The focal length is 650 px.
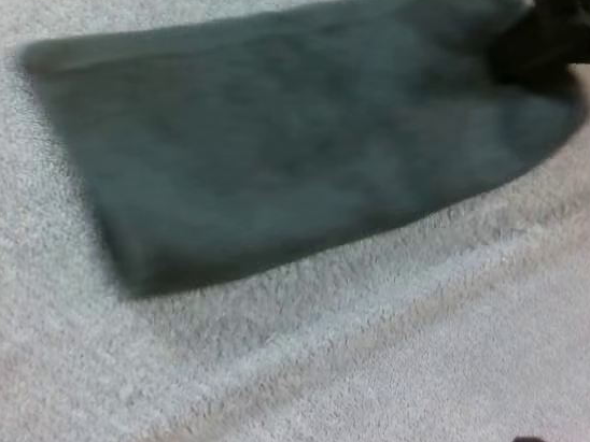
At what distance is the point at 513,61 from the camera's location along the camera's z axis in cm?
40.5

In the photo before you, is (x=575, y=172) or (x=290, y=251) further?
(x=575, y=172)

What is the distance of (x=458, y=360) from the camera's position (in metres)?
0.330

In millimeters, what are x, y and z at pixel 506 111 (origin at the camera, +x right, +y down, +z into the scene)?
(131, -68, 409)

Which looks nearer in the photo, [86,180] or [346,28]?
[86,180]

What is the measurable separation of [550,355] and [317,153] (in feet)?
0.553

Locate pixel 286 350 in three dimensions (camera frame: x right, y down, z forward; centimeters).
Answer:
(-0.4, 5.8, 29.4)

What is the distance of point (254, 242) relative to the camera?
30.6 cm

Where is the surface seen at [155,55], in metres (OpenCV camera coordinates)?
(-0.067, -0.080, 0.320)

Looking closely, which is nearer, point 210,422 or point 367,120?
point 210,422

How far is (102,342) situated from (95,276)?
0.089 ft

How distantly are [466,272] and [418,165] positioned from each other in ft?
0.213

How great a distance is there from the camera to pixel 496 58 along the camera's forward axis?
415 mm

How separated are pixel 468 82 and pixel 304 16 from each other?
11.1 centimetres

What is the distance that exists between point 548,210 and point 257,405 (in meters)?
0.221

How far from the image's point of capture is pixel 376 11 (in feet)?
1.290

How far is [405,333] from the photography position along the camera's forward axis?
323 millimetres

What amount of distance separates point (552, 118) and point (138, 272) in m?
0.288

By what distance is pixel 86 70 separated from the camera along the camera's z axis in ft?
0.991

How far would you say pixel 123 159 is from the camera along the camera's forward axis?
294 millimetres

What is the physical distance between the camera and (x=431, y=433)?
1.013 ft
